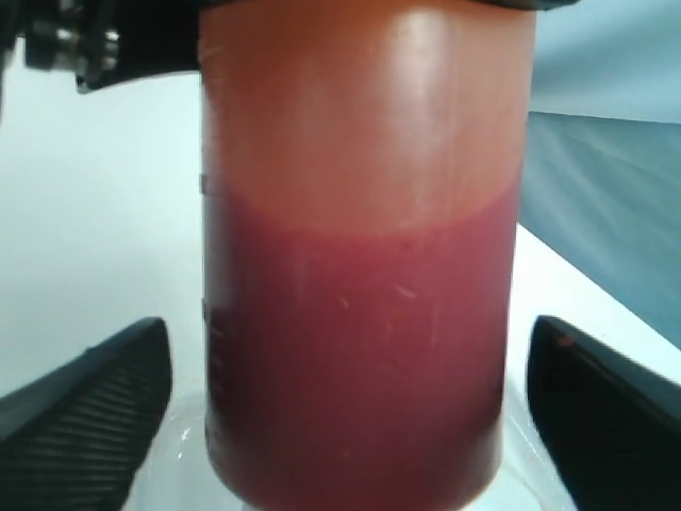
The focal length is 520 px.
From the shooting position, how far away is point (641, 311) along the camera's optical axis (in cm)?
93.6

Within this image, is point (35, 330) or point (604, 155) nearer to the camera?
point (35, 330)

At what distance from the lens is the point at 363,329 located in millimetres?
84

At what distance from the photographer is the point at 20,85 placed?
0.527 meters

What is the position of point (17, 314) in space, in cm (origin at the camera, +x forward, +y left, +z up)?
(31.4, 19.1, -4.7)

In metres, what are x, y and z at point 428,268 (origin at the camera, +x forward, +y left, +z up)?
(0.084, -0.014, -0.005)

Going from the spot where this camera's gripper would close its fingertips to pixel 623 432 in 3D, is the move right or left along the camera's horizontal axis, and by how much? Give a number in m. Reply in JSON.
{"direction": "right", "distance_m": 0.040}

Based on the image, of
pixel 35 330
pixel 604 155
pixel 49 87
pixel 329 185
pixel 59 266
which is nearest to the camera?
pixel 329 185

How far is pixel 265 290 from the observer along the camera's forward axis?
87 mm

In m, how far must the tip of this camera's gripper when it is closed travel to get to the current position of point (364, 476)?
0.030

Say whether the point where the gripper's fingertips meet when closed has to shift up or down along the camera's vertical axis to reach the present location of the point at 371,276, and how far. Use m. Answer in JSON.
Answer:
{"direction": "up", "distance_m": 0.027}

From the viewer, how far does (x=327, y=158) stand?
0.265 feet

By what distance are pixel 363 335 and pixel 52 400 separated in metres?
0.048

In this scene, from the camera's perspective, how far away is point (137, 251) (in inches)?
14.23

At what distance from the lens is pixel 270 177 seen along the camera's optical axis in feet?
0.276

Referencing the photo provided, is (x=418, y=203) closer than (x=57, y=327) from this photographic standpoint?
Yes

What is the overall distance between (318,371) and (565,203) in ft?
3.345

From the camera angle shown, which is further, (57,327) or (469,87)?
(57,327)

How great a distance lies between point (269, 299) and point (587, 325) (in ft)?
1.000

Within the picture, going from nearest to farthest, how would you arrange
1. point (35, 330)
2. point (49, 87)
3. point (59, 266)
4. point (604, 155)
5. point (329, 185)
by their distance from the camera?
point (329, 185), point (35, 330), point (59, 266), point (49, 87), point (604, 155)

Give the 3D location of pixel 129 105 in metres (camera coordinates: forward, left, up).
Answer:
(0.510, 0.204, 0.124)

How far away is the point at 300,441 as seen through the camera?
91mm

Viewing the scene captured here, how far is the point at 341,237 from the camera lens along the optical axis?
82 millimetres

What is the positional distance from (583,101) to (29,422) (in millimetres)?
981

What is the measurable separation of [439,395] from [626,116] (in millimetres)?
904

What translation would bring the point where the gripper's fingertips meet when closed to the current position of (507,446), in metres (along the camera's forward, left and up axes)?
(0.148, -0.083, -0.074)
